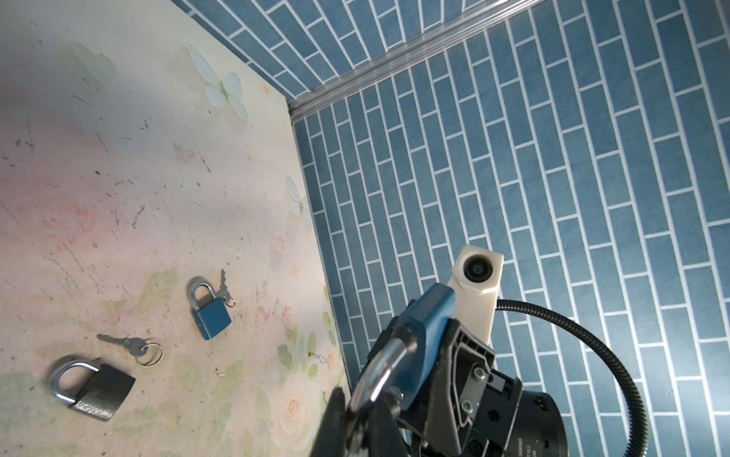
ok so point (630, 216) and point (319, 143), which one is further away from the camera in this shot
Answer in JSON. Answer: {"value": "point (319, 143)"}
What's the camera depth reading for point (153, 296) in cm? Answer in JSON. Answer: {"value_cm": 26.4}
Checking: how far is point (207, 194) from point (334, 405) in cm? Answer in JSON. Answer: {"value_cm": 35.4}
